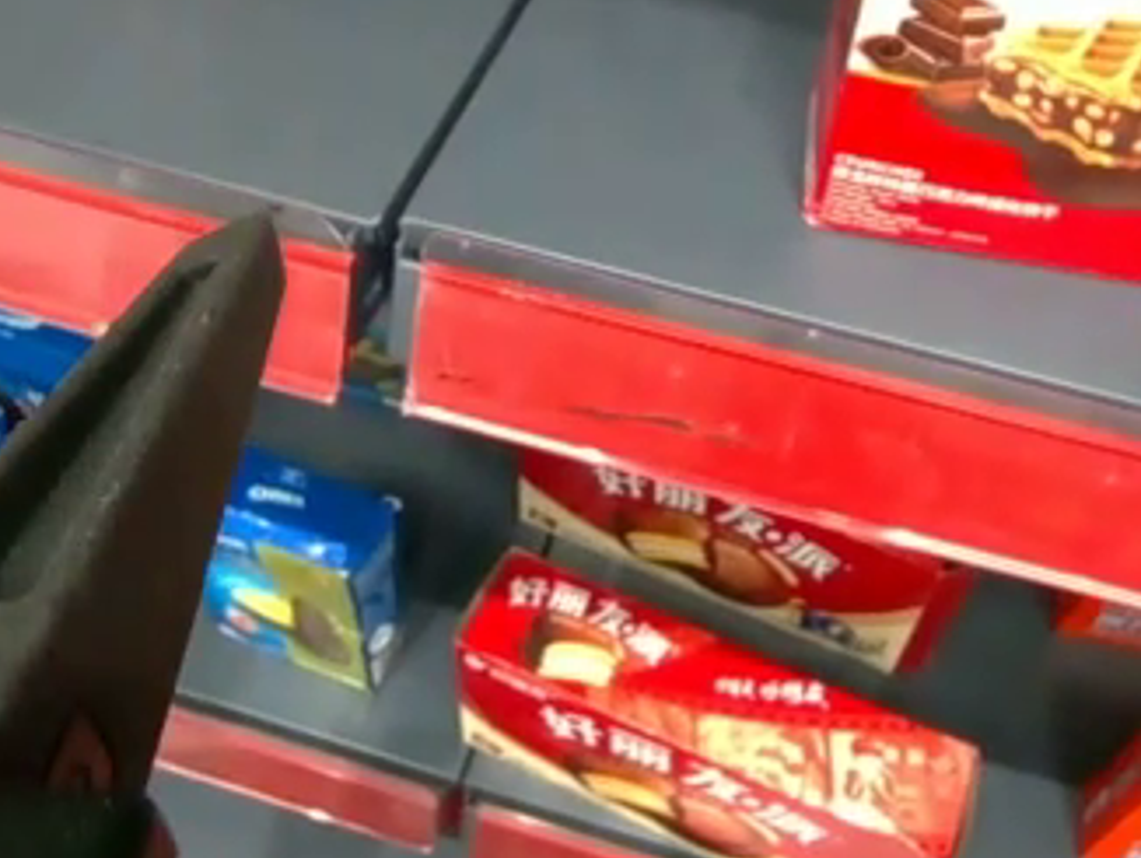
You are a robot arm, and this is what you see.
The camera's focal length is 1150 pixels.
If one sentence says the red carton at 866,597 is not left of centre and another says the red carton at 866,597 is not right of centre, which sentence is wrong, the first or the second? the second
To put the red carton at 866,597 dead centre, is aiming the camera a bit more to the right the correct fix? yes
